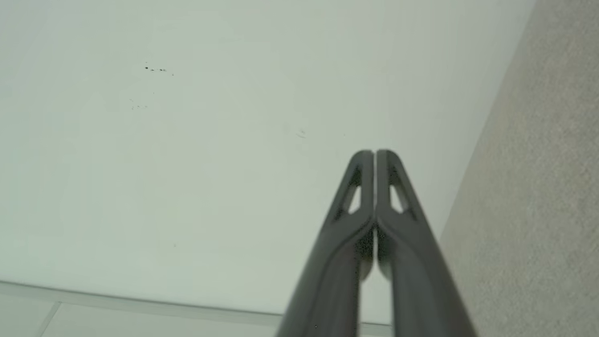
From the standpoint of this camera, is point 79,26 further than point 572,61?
Yes

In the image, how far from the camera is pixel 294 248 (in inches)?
35.99

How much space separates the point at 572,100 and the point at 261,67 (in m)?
0.493

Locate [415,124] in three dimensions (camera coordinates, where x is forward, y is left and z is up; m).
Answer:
(0.652, -0.199, 0.077)

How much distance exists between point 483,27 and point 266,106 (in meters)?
0.376

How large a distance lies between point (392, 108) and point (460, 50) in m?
0.147

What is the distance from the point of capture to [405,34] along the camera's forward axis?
1.835 ft

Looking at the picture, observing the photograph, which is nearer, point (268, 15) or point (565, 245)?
point (565, 245)

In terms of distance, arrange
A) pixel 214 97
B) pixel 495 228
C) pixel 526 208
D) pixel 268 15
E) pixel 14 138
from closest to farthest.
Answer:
pixel 526 208
pixel 495 228
pixel 268 15
pixel 214 97
pixel 14 138

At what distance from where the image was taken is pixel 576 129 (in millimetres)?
221

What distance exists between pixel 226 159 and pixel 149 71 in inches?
8.01

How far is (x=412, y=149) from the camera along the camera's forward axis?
2.242 feet

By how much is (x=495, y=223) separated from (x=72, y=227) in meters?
0.943

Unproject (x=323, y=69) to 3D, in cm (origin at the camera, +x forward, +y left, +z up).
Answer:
(62.5, -3.9, 16.0)

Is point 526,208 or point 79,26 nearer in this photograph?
point 526,208

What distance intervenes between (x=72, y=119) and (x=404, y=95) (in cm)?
60.0

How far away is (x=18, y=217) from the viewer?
0.999 m

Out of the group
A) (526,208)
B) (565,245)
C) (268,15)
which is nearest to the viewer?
(565,245)

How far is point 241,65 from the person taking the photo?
0.648 m

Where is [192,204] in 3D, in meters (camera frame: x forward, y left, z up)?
(0.874, 0.219, -0.073)

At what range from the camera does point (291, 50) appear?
61.5 centimetres

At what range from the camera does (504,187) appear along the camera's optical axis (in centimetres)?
32.6

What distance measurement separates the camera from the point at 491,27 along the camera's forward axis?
0.523m
